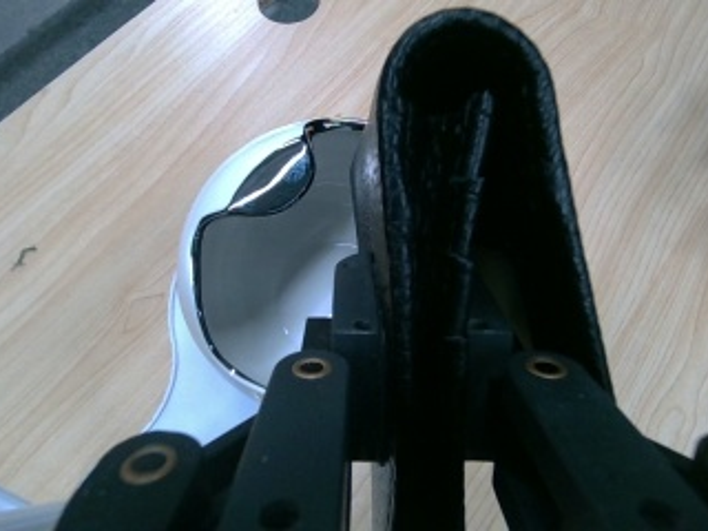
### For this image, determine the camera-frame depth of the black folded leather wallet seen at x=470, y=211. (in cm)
Approximately 8.5 centimeters.

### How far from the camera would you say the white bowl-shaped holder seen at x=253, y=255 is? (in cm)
The camera is 24.8 centimeters from the white bowl-shaped holder seen at x=253, y=255.

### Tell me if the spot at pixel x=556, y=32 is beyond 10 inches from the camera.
Yes

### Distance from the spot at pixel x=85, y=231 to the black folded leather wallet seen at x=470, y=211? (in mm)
Somewhere around 297 millimeters.

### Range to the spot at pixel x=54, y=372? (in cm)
About 27.6 centimeters from the camera.

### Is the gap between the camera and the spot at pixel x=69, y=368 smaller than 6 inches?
No

